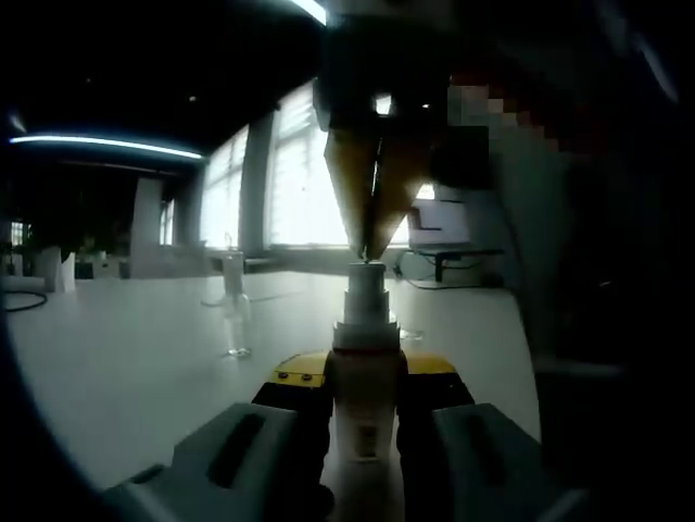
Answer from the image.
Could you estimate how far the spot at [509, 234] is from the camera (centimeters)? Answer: 85.0 centimeters.
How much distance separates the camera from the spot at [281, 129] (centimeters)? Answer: 206.6 centimeters.
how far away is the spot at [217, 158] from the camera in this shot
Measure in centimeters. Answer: 297.8 centimeters.
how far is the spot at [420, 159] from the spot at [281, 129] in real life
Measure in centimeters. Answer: 244.3 centimeters.
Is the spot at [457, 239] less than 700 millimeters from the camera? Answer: No.
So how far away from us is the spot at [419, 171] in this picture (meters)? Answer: 0.088 meters.
